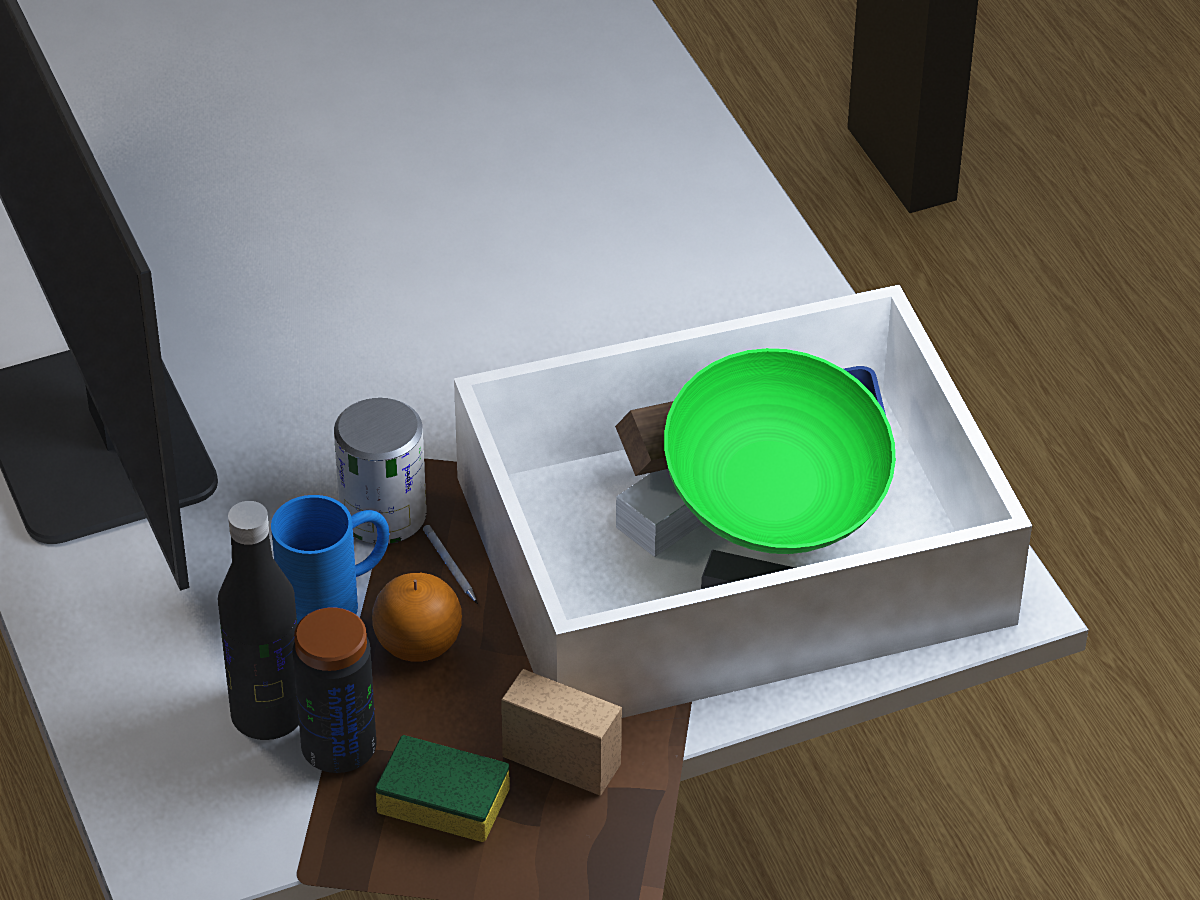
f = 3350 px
Seen from the camera, the bottle at <258, 630> lies at a depth of 9 ft.
The 3D distance between the box at <561, 731> and the bowl at <779, 450> comes to 1 ft.
From the viewpoint of this photo, the bowl at <779, 450> is 9 ft away.
The Euclidean distance from pixel <314, 573> to pixel <650, 511> measures 1 ft.
Along the camera's viewing axis, the sponge at <442, 788> is 9 ft out.
